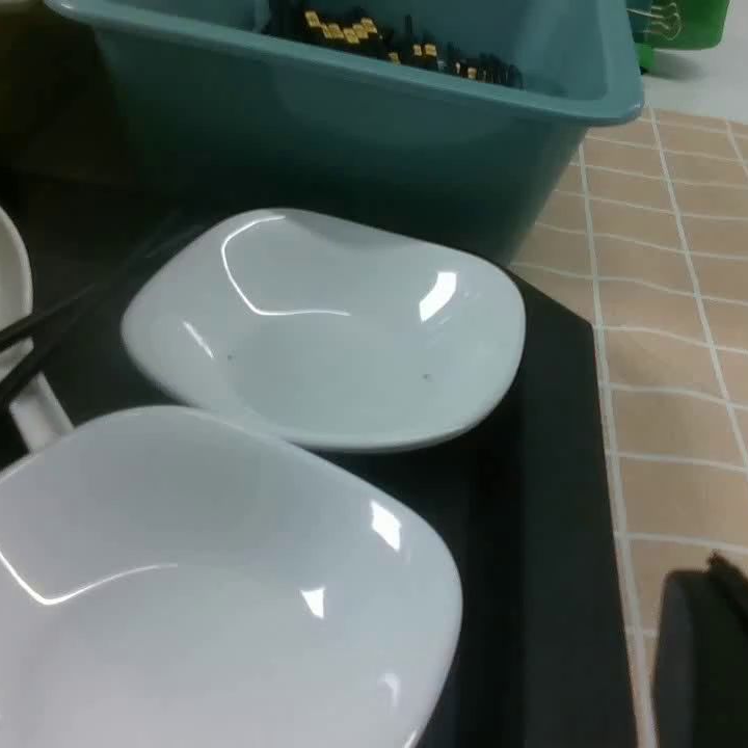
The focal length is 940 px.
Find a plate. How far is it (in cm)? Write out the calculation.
Location: (318, 325)
Edge pixels: (145, 286), (510, 382)
Size in pixels = √((510 - 145)² + (382 - 286)²) = 377 px
Actual size ≈ 13.5 cm
Distance = focal length · actual size / size in pixels = 940 · 13.5 / 377 = 33.7 cm
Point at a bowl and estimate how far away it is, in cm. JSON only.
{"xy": [175, 590], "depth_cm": 26.2}
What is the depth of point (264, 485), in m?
0.273
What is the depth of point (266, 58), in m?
0.355
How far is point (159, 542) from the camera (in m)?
0.267
